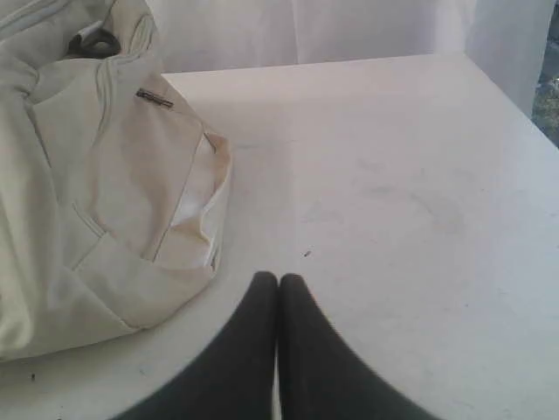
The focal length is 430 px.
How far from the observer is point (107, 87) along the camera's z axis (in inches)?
9.88

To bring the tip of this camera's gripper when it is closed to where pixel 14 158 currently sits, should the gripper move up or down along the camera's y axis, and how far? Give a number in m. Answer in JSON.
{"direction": "up", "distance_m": 0.047}

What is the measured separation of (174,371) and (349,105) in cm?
40.4

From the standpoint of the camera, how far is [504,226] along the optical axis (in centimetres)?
36.5

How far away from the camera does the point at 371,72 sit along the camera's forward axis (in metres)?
0.653

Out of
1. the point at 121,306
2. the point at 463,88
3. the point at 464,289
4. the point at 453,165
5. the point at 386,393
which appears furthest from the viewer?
the point at 463,88

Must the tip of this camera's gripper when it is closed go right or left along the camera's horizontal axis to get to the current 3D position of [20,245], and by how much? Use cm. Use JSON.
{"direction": "left", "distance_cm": 12.6}

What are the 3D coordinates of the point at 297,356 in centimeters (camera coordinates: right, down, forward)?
(0.3, 2.9, 7.7)

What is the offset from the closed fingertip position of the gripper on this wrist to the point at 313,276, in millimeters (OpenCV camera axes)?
(28, 34, 219)

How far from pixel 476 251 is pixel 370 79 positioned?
1.175 feet

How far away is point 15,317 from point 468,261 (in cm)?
30.5

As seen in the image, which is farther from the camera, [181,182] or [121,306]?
[181,182]

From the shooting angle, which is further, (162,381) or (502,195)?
(502,195)

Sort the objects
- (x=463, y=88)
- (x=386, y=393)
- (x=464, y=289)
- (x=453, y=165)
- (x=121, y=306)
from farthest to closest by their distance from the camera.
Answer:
(x=463, y=88) → (x=453, y=165) → (x=464, y=289) → (x=121, y=306) → (x=386, y=393)

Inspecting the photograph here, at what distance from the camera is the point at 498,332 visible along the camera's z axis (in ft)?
0.940

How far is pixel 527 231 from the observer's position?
35.7 cm

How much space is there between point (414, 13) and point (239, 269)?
0.589 metres

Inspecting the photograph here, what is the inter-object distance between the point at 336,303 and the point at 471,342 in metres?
0.091

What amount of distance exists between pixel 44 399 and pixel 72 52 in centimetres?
23.6

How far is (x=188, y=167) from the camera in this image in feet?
1.170

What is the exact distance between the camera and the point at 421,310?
0.306 m

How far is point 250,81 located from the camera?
66.7cm

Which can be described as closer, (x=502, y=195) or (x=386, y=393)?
(x=386, y=393)

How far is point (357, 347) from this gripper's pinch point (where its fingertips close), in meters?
0.188

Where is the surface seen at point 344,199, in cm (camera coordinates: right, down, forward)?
(6.4, 0.7, 41.3)

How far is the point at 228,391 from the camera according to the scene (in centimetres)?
6.5

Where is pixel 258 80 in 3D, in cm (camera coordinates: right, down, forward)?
(-3.1, -17.4, 66.8)
